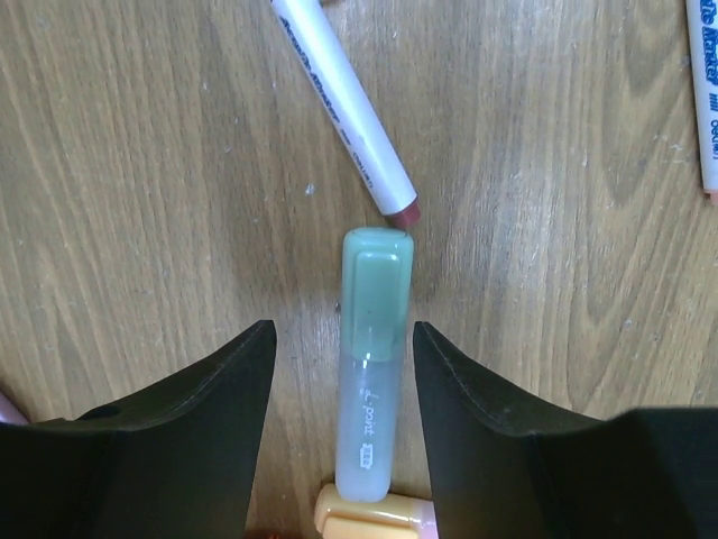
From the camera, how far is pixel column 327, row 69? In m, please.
0.129 m
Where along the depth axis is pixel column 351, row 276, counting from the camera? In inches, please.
5.8 in
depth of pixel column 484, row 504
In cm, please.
6.6 cm
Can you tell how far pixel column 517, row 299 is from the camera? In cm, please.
16.4 cm
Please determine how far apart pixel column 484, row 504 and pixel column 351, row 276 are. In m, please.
0.090 m
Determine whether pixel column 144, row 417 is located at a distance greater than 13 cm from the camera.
nope
